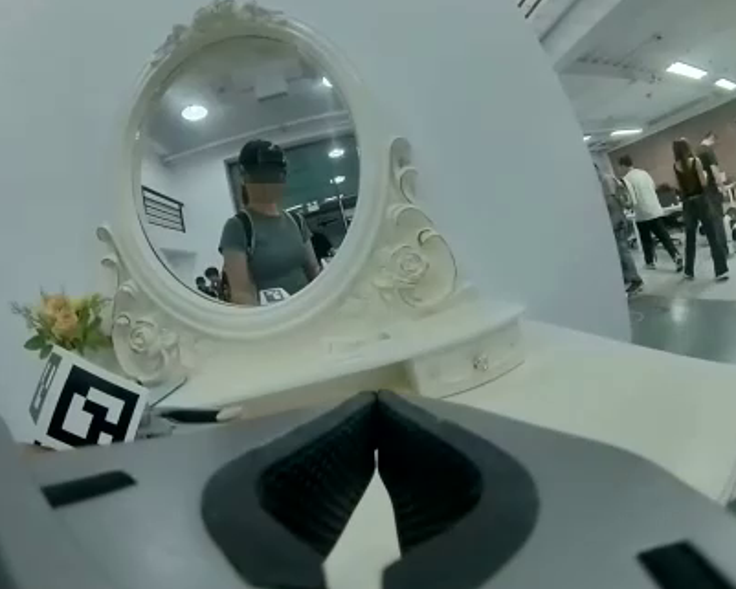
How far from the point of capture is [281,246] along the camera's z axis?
19.22 inches

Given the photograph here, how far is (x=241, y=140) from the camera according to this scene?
0.466m

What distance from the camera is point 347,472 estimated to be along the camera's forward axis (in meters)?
0.092

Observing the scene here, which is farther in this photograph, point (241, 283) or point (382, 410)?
point (241, 283)

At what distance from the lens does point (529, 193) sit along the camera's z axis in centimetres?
50.9

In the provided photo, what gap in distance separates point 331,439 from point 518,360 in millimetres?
383

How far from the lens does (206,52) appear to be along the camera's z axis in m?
0.413

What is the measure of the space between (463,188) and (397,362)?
1.146ft

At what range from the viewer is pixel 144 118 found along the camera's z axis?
0.408m

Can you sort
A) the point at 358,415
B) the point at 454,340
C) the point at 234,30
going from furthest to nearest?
1. the point at 234,30
2. the point at 454,340
3. the point at 358,415

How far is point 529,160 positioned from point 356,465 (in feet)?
2.125

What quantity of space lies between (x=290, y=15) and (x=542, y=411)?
31.93 inches

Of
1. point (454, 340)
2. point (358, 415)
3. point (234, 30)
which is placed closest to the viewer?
point (358, 415)

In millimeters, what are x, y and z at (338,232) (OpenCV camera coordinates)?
(-53, -111, 485)

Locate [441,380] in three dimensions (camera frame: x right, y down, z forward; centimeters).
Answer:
(10.0, 12.0, 37.1)

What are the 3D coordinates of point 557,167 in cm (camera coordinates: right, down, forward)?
(43.9, -28.3, 51.9)

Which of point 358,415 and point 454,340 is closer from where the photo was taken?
point 358,415

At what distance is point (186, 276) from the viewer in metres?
0.463

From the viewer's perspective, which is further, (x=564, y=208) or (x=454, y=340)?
(x=564, y=208)

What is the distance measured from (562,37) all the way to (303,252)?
310.6 centimetres

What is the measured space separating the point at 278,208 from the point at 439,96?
0.398m

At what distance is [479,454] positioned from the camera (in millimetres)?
69

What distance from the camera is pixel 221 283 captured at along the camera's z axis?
1.556 ft
